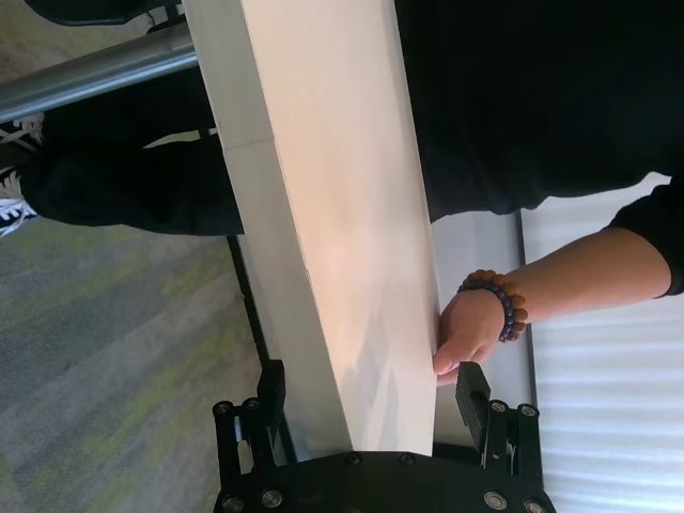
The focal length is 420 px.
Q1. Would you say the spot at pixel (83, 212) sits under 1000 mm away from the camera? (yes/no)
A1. yes

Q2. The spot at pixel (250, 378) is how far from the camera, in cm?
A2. The camera is 159.3 cm from the spot at pixel (250, 378).

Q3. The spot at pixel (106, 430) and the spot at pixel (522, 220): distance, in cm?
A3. About 124.3 cm apart.

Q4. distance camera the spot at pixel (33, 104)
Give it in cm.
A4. Around 33.2 cm.

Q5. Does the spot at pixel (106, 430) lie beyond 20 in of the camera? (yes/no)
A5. yes

